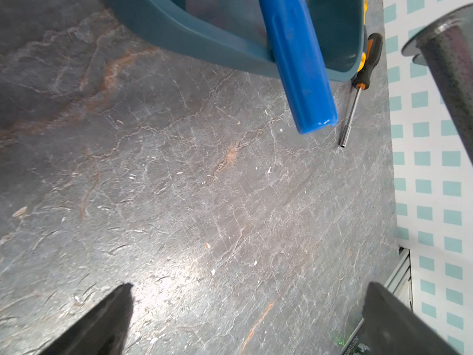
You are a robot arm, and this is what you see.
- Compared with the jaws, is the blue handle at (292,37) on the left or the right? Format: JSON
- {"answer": "right"}
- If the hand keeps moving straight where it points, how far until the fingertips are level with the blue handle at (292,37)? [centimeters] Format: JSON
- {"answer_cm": 9.8}
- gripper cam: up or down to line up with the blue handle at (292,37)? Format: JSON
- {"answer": "up"}
